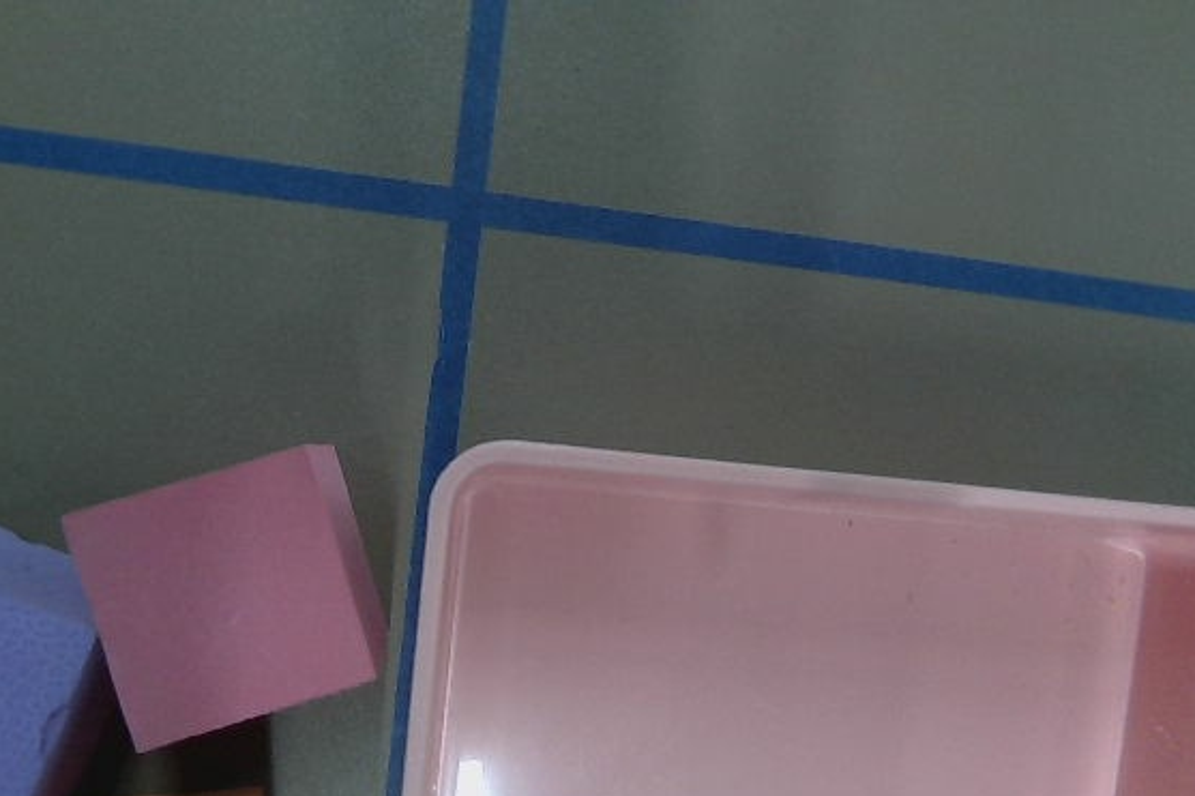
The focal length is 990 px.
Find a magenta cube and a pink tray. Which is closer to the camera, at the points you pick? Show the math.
Magenta cube: at (230, 588), depth ≈ 23.6 cm
Pink tray: at (782, 749), depth ≈ 31.2 cm
Comparison: 23.6 < 31.2
Closer: magenta cube
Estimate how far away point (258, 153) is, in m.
0.28
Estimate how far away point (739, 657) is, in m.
0.31
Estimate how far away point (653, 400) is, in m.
0.30
